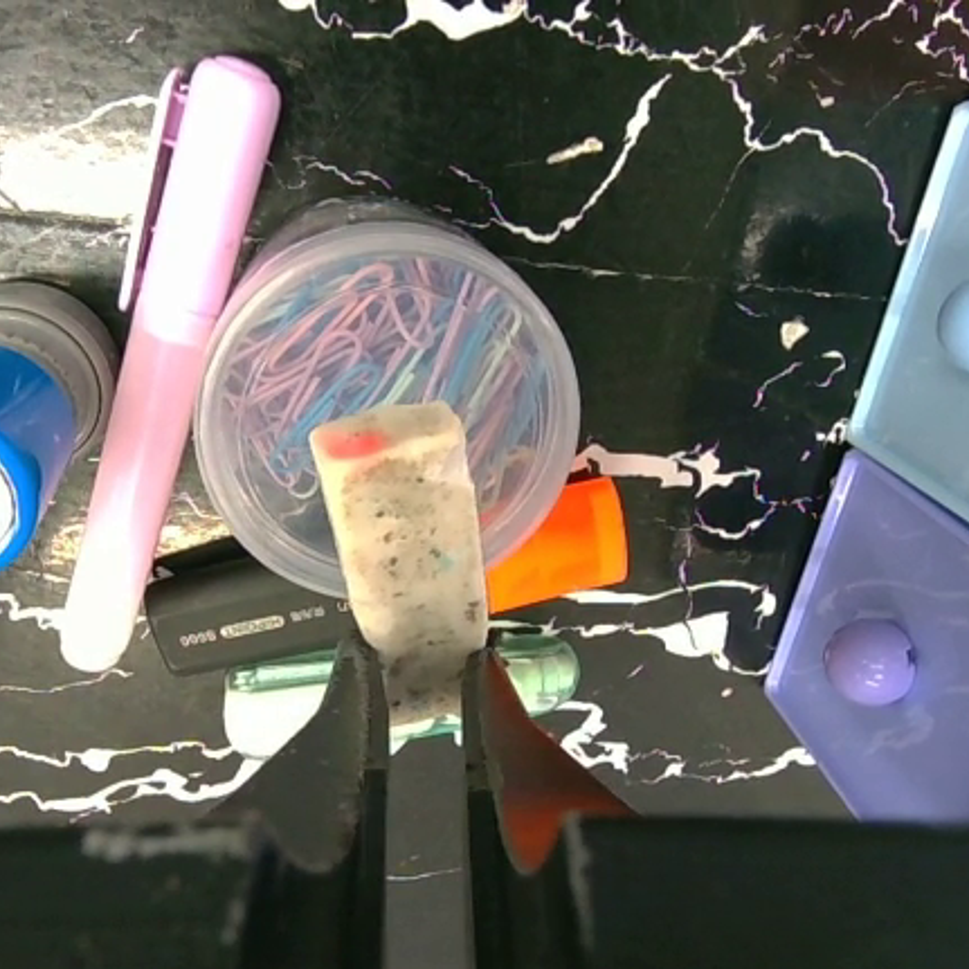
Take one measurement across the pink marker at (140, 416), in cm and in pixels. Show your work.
Physical span ≈ 11.8 cm
Endpoints: (78, 668), (230, 60)
Apparent span = sqrt((230 - 78)^2 + (668 - 60)^2) = 627 px
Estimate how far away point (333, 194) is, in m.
0.166
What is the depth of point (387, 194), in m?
0.168
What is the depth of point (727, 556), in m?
0.221
